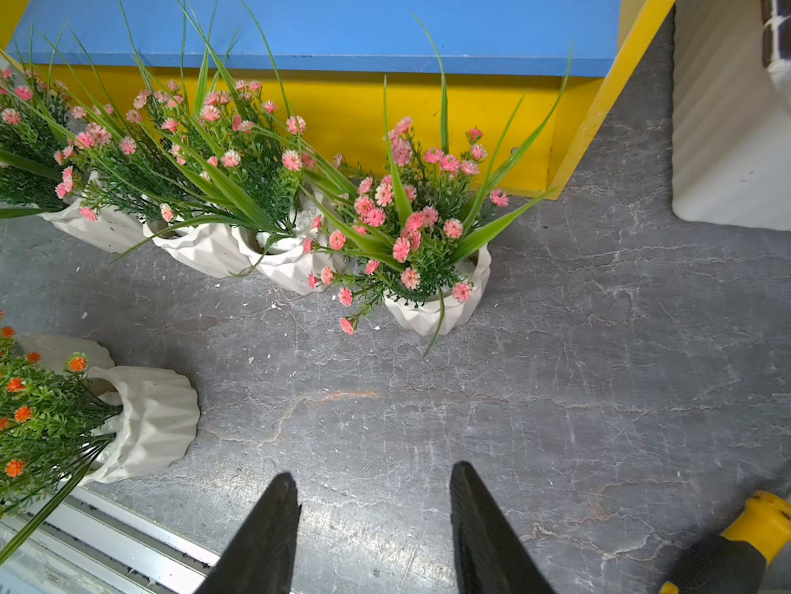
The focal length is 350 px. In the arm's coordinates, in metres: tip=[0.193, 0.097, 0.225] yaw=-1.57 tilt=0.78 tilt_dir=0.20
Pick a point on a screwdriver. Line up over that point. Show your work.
Screwdriver: at (708, 591)
Spot straight below the gripper: (416, 442)
Error right in the image ≈ 0.182 m
Error up in the image ≈ -0.076 m
Image right, in the arm's axes = (cos(yaw), sin(yaw)) = (cos(-1.57), sin(-1.57)) = (0.001, -1.000)
Image up, in the arm's axes = (-sin(yaw), cos(yaw)) = (1.000, 0.001)
Move = error right × image right + error up × image up = 0.182 × (0.001, -1.000) + (-0.076) × (1.000, 0.001) = (-0.076, -0.182) m
Goal = tip + move = (0.193, 0.097) + (-0.076, -0.182) = (0.117, -0.085) m
Distance to move = √((-0.076)² + (-0.182)²) = 0.197 m
Lined up before the move (within 0.02 m)? 0.197 ≥ 0.02, so no
